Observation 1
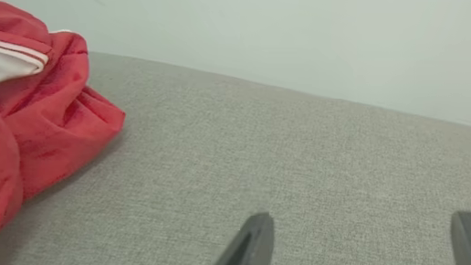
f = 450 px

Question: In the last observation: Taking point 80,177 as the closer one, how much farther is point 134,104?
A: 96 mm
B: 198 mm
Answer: A

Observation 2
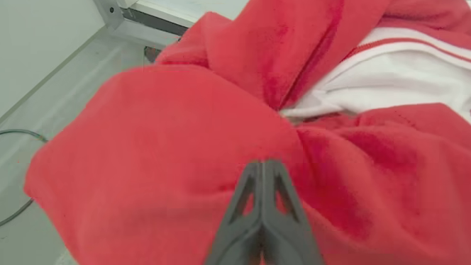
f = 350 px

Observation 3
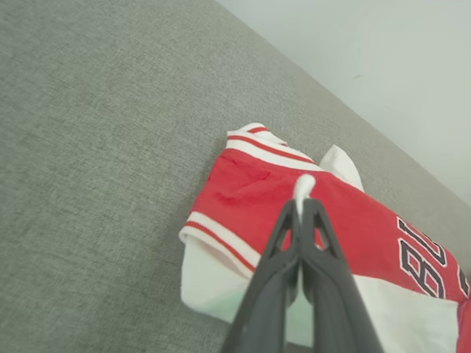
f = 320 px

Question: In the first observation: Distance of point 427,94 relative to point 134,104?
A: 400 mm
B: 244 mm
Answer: A

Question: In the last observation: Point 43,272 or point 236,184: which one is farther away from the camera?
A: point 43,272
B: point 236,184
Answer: B

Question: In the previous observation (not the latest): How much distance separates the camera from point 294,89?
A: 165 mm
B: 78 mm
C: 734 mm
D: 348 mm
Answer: A

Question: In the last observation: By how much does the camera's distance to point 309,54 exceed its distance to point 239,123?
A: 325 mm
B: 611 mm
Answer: A

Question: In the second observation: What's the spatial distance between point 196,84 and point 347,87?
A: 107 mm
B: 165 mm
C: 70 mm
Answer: C

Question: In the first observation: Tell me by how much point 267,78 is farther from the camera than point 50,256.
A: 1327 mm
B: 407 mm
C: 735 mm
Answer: B

